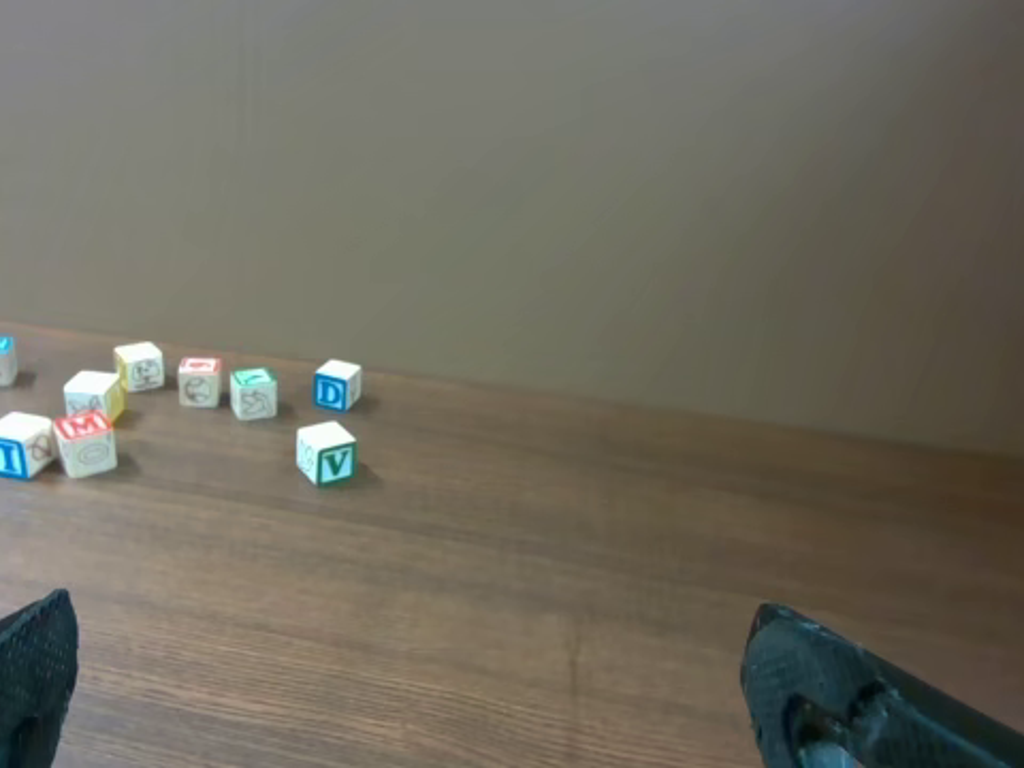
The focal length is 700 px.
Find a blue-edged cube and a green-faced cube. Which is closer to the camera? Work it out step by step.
Blue-edged cube: at (340, 374), depth ≈ 55.2 cm
Green-faced cube: at (325, 444), depth ≈ 45.4 cm
Comparison: 45.4 < 55.2
Closer: green-faced cube
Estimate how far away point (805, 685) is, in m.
0.080
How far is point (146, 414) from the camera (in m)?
0.525
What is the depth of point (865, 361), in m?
0.583
